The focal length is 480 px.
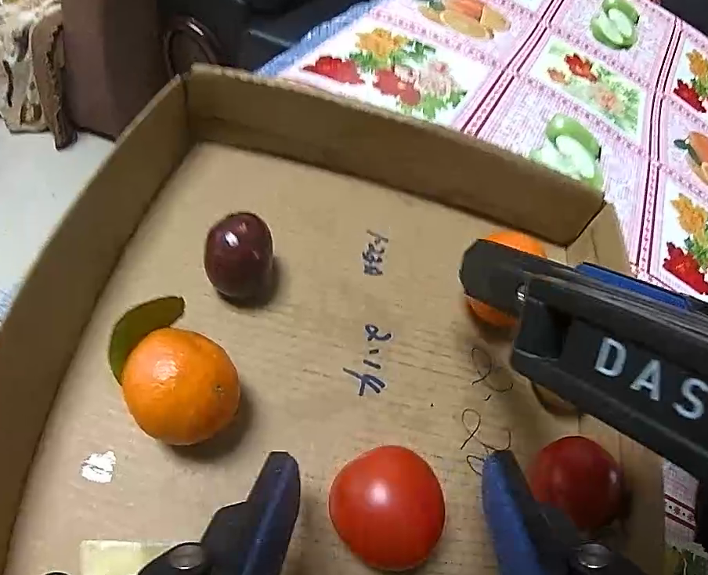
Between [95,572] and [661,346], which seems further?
[95,572]

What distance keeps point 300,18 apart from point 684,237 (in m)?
1.09

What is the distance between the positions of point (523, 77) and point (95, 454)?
339 millimetres

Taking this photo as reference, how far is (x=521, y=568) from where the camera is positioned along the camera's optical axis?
0.08 metres

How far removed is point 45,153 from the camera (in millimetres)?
1274

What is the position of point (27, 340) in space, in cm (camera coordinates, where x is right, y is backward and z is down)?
(-10.2, -12.5, 1.3)

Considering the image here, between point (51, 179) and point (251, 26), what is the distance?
741 millimetres

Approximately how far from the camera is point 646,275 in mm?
232

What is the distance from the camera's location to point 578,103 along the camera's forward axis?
0.31 meters

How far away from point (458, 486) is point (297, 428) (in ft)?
0.18

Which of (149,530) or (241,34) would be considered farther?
(241,34)

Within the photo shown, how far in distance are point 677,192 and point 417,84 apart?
195 mm

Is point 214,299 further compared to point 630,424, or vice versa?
point 214,299

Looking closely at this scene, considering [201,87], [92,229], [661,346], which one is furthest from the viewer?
[201,87]

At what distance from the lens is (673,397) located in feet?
0.19

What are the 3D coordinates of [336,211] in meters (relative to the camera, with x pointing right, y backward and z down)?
(-0.008, -0.205, -0.033)

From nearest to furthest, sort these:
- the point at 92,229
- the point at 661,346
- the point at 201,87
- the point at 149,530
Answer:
the point at 661,346, the point at 149,530, the point at 92,229, the point at 201,87

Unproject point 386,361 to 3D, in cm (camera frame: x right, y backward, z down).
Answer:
(1.1, -16.9, 2.6)

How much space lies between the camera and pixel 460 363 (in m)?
0.17

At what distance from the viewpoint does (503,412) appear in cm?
16.6

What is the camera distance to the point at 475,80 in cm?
29.8

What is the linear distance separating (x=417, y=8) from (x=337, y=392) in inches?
12.79

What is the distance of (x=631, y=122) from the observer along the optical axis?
0.32m
